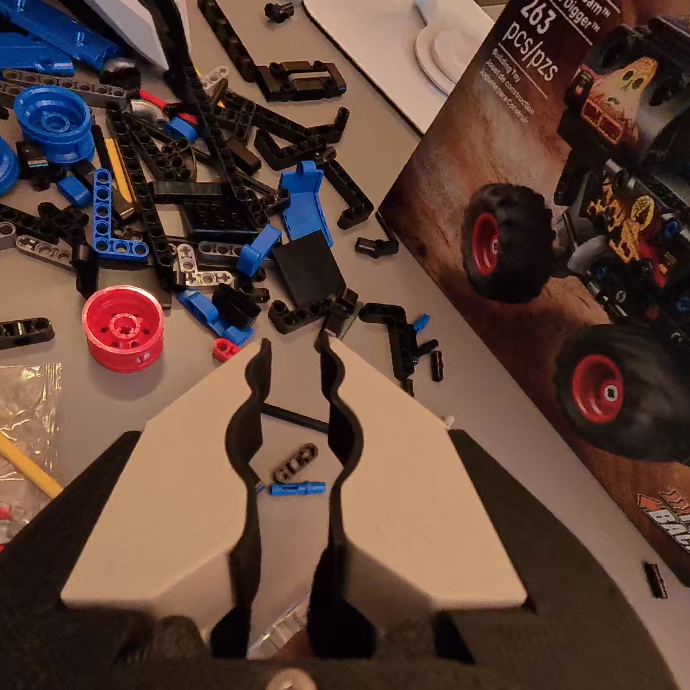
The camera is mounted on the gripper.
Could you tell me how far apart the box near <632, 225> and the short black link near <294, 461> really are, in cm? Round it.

16 centimeters

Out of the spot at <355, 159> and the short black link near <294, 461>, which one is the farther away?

the spot at <355, 159>

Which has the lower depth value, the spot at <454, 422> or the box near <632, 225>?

the box near <632, 225>

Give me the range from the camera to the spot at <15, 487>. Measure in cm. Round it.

15 centimeters

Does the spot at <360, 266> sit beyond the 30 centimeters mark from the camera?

no

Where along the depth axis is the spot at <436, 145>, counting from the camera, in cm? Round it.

23 centimeters

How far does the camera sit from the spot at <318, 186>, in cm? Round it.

25 centimeters

